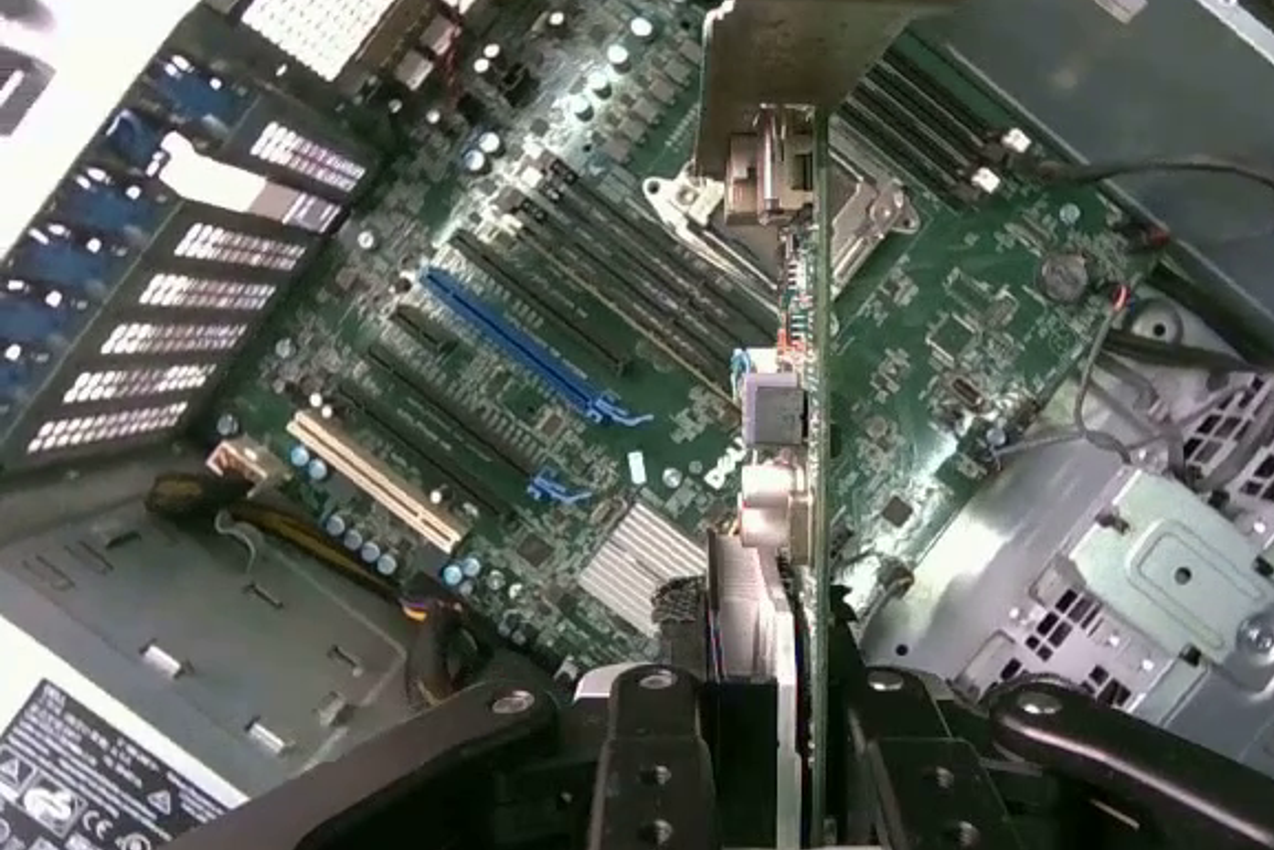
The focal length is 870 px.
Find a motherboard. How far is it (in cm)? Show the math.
Location: (493, 398)
Endpoints: (373, 98), (943, 531)
Size in the image = √((943 − 373)² + (531 − 98)²) = 716 px
Actual size ≈ 30.2 cm
Depth = focal length × actual size / size in the image = 870 × 30.2 / 716 = 36.7 cm
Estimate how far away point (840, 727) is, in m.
0.11
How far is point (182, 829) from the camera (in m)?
0.23
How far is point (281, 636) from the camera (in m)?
0.30
